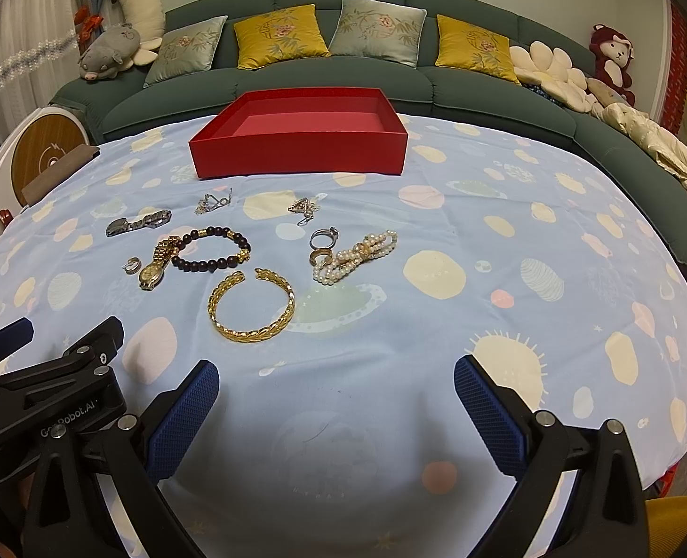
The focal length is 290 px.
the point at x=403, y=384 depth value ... 15.4 centimetres
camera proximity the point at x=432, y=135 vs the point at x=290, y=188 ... the point at x=290, y=188
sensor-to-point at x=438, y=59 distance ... 100.5 centimetres
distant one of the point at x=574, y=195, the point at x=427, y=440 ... the point at x=574, y=195
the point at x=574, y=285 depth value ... 20.5 centimetres
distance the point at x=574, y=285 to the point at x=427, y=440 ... 19.9 centimetres
